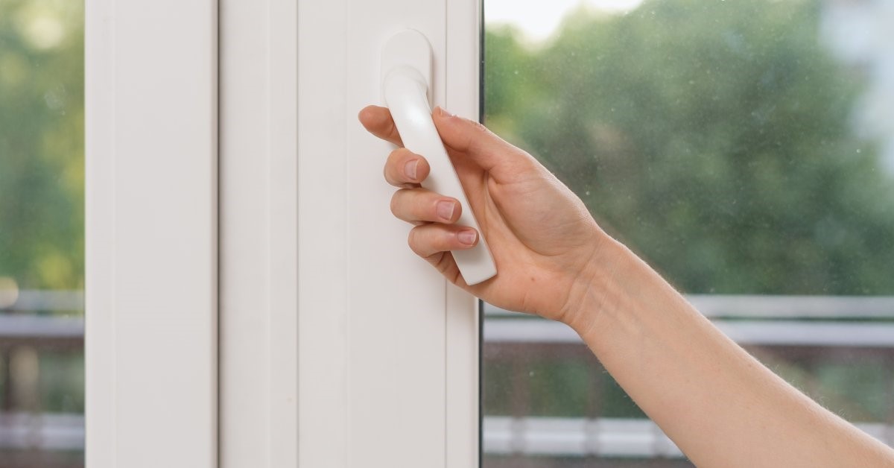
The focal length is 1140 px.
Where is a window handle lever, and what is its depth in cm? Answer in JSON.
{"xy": [425, 137], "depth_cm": 61.9}
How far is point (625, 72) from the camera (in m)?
0.68
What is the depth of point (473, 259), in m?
0.63
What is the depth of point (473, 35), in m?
0.66
